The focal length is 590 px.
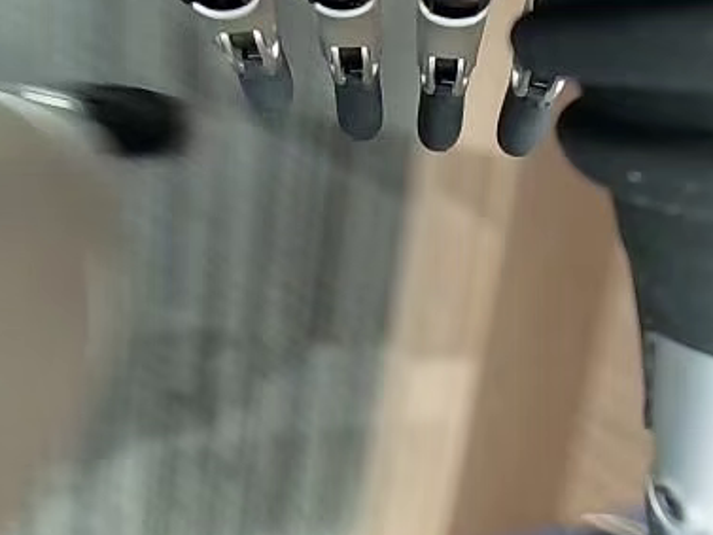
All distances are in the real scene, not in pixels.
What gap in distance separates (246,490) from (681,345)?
2.662 ft

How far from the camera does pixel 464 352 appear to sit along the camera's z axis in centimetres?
83.1

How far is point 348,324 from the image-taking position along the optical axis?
2.719ft

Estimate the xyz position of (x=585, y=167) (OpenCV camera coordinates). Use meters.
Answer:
(0.027, -0.012, 0.070)

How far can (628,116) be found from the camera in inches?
2.51

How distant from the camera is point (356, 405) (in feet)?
2.821

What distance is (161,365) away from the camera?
72.6cm

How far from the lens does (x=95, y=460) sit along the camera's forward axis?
0.716m

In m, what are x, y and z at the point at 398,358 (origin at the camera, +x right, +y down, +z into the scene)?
(0.056, 0.120, 0.786)

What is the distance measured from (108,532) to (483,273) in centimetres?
57.5

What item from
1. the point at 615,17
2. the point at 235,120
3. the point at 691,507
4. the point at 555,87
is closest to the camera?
the point at 615,17

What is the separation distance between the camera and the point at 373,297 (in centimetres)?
83.7

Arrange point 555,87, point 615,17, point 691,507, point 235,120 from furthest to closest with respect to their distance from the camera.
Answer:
1. point 235,120
2. point 555,87
3. point 691,507
4. point 615,17

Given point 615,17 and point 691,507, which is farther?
point 691,507

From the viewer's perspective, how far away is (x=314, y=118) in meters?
0.745

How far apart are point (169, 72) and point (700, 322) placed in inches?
26.52

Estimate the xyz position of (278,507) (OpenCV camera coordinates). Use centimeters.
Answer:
(-10.7, 33.7, 83.9)

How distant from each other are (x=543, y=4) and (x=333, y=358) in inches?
30.75

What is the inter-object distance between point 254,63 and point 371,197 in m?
0.638

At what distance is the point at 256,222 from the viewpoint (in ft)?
2.427

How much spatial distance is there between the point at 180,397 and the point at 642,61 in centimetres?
75.3

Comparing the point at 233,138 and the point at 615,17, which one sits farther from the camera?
the point at 233,138

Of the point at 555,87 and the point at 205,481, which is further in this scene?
the point at 205,481
